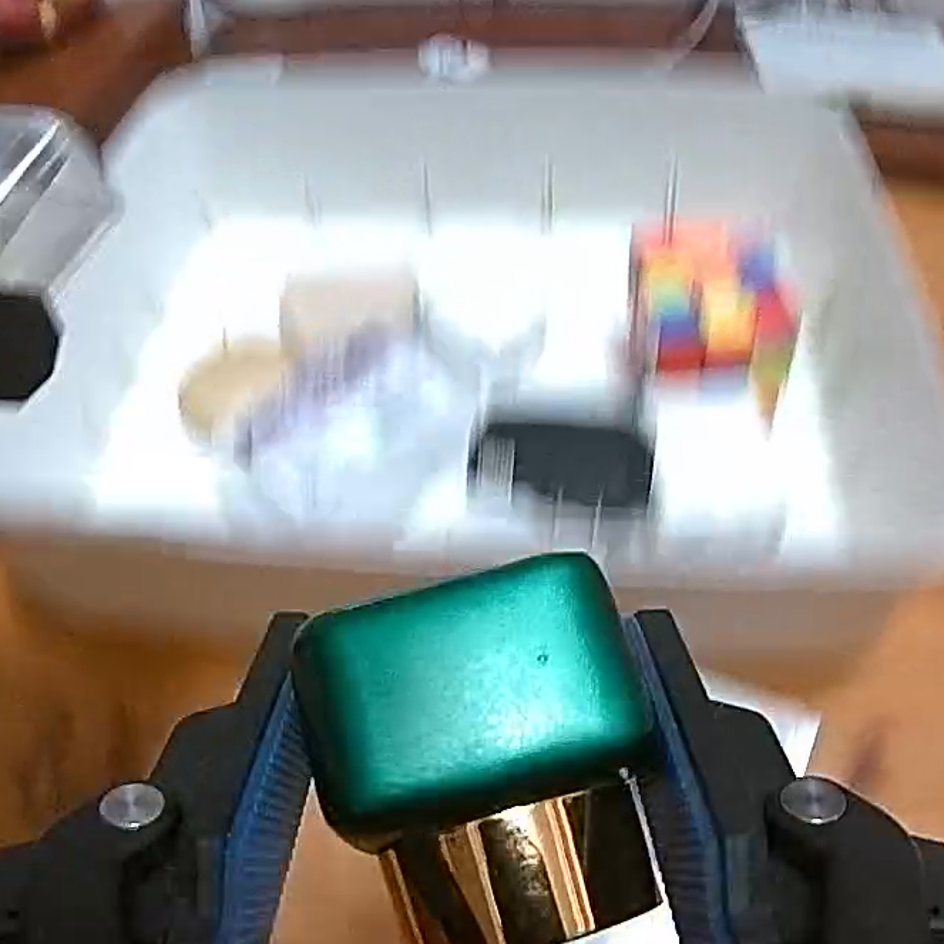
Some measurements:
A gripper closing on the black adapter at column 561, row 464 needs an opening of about 2.9 centimetres.
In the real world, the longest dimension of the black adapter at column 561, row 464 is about 5.8 centimetres.
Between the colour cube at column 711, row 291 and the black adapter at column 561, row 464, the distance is 8.9 centimetres.
